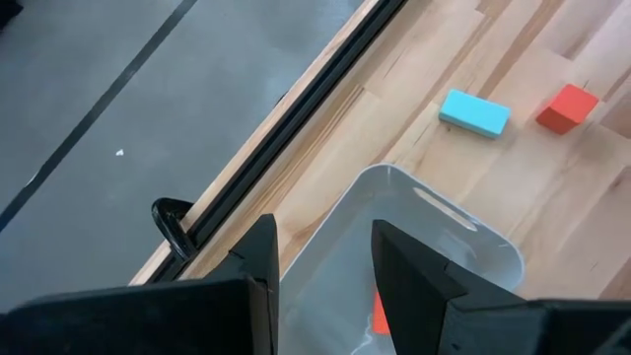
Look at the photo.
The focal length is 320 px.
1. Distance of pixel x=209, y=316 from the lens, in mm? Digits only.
41
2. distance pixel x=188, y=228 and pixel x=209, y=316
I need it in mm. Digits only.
343
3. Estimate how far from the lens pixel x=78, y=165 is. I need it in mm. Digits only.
1590
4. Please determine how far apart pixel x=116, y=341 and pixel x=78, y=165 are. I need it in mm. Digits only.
1949
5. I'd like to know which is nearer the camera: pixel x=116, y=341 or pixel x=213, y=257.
pixel x=116, y=341
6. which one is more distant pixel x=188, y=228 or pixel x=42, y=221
pixel x=42, y=221
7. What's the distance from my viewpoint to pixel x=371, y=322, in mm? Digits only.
307
